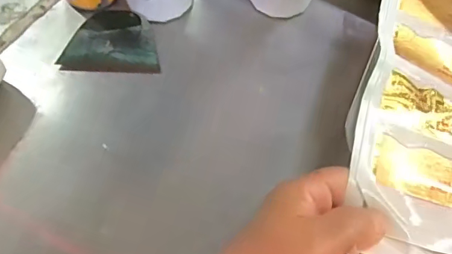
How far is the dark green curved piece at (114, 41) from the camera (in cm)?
40.3
